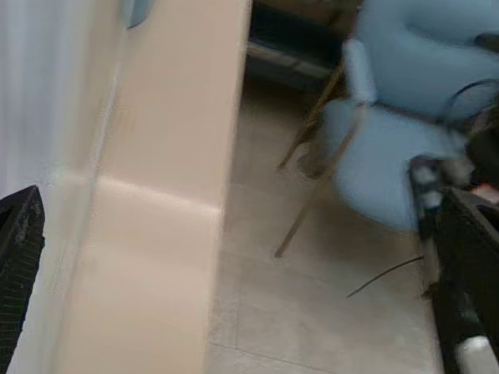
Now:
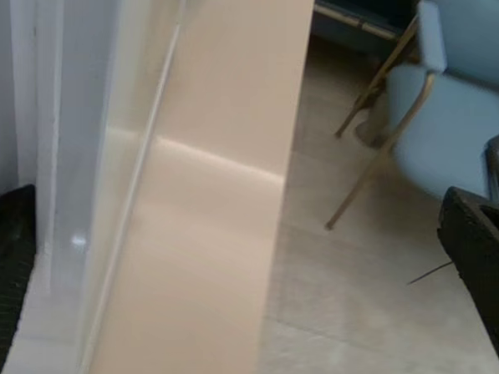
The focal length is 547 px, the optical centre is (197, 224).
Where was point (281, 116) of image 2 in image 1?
[216, 146]
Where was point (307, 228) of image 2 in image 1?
[257, 257]
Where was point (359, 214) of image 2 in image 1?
[305, 242]
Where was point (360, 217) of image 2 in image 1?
[306, 245]
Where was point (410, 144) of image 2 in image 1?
[347, 172]
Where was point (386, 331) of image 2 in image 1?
[339, 353]
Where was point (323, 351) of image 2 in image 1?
out of view
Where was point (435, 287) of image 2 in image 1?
[382, 306]
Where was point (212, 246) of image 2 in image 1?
[156, 265]
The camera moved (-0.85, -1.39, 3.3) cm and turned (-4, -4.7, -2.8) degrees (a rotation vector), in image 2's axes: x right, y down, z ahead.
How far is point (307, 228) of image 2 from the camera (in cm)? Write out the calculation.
Match in image 1: (257, 257)
Lens distortion: small
With the camera's turn undone = (257, 257) rotated by (4, 4.7, 2.8) degrees = (302, 223)
Parallax in x = 302 - 307 = -5 px, too small to triangulate
Depth by eye ≈ 175.4 cm
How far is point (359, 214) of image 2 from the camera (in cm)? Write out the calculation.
Match in image 1: (305, 242)
Lens distortion: small
With the camera's turn undone = (305, 242) rotated by (4, 4.7, 2.8) degrees = (352, 210)
Parallax in x = 352 - 359 = -7 px, too small to triangulate
Depth by eye ≈ 185.4 cm
